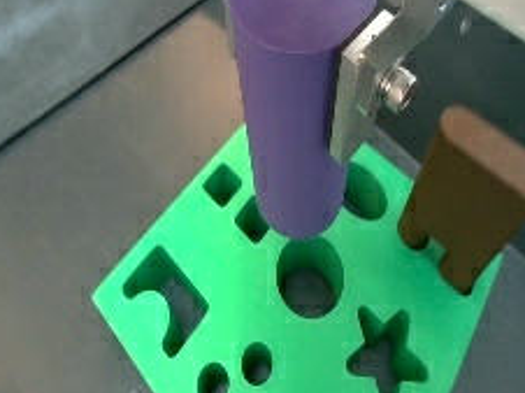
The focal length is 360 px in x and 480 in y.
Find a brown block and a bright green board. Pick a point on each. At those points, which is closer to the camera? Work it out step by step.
Brown block: pixel (475, 189), depth: about 21.7 cm
Bright green board: pixel (396, 291), depth: about 27.4 cm
Compare the depths: 21.7 < 27.4
Answer: brown block
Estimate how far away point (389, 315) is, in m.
0.27
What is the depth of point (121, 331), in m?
0.26
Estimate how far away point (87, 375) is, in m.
0.29
